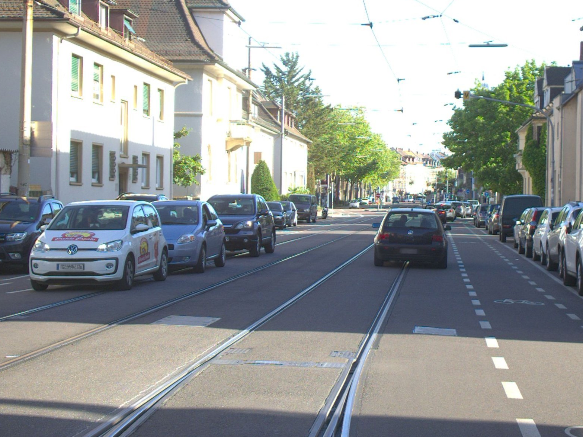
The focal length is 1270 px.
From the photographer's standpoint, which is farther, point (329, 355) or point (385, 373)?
point (329, 355)

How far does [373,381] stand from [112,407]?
8.47 feet

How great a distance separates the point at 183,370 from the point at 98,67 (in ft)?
109

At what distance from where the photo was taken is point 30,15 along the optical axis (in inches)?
1555

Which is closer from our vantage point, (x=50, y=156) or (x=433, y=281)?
(x=433, y=281)

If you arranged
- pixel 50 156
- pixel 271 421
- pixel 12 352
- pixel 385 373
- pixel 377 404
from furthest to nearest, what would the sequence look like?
1. pixel 50 156
2. pixel 12 352
3. pixel 385 373
4. pixel 377 404
5. pixel 271 421

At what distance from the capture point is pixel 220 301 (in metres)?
18.6

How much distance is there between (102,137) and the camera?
4427 cm

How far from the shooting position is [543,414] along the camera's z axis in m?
9.54

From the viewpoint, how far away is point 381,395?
10.1 m

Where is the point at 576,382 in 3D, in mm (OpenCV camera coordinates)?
(2546, 1458, 11384)

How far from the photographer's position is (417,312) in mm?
17630

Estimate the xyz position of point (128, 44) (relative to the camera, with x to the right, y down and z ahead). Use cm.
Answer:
(-580, -612, 4525)

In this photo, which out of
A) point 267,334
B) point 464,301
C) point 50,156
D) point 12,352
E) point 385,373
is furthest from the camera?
point 50,156

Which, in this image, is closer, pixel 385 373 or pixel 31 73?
pixel 385 373

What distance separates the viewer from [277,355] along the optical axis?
12.6 meters

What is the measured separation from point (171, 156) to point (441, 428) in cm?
4805

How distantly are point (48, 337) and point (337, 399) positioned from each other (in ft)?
15.2

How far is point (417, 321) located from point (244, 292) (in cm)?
453

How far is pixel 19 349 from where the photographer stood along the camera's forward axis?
12.4 m

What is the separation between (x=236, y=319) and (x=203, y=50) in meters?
50.3

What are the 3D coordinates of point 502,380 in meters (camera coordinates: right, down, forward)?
(1.87, 1.42, 11.27)

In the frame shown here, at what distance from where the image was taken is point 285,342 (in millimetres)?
13757
